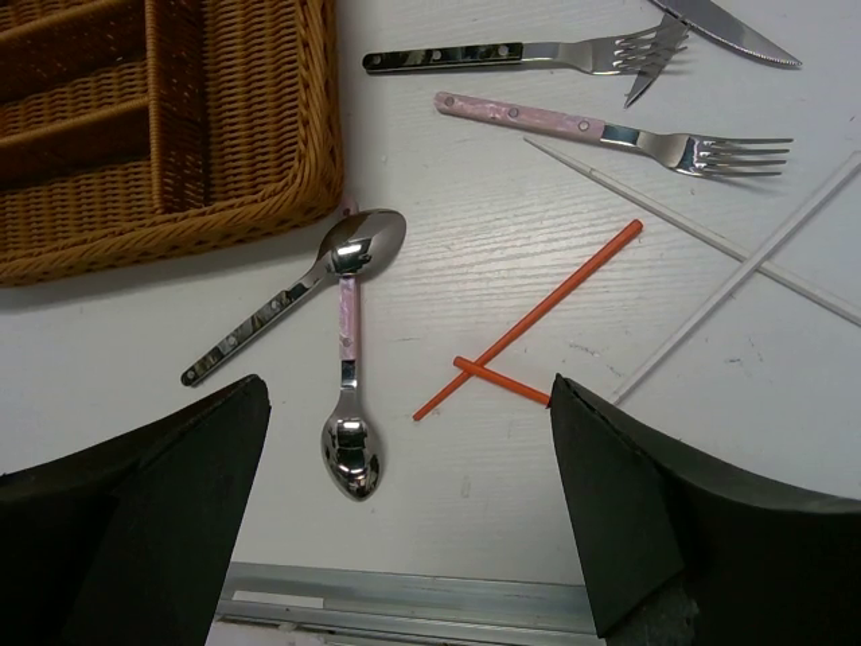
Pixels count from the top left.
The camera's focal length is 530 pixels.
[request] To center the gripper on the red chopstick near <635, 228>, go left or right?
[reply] Right.
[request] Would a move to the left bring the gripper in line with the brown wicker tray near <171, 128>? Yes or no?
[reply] Yes.
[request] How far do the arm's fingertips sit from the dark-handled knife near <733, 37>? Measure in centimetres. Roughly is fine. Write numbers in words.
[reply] Thirty-one centimetres.
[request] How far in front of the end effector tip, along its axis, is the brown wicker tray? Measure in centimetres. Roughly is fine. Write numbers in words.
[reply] Twenty-six centimetres.
